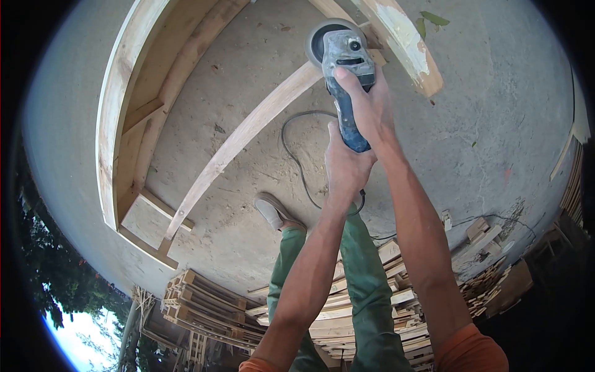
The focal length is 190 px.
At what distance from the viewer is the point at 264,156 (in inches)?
25.14

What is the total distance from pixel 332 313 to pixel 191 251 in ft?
3.503

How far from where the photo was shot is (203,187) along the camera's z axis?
50.9 centimetres

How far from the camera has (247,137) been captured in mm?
407

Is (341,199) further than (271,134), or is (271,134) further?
(271,134)

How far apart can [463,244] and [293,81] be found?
4.660ft

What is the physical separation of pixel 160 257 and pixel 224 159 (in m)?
0.689

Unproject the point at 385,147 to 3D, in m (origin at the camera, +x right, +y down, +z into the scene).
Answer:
(0.110, -0.054, 0.245)

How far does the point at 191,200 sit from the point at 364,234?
55.4cm

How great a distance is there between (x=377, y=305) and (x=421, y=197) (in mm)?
255

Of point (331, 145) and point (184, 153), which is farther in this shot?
point (184, 153)

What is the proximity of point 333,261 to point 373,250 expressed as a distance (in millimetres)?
215

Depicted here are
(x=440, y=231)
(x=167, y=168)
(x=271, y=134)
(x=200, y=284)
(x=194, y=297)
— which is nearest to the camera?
(x=440, y=231)

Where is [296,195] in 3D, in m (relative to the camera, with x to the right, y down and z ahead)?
(-0.035, 0.035, 0.737)

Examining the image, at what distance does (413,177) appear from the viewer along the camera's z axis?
0.243 meters

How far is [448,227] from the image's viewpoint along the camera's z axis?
0.727 metres

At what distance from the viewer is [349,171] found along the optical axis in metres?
0.288

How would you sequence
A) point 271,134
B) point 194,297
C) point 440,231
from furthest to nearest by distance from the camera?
point 194,297 → point 271,134 → point 440,231

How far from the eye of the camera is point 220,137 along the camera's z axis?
59.3 centimetres

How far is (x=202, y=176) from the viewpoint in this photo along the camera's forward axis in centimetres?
48.2

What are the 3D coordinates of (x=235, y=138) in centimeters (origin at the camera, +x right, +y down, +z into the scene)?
(-16.0, -11.0, 40.5)

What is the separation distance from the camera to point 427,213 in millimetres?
237

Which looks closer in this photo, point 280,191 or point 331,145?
point 331,145
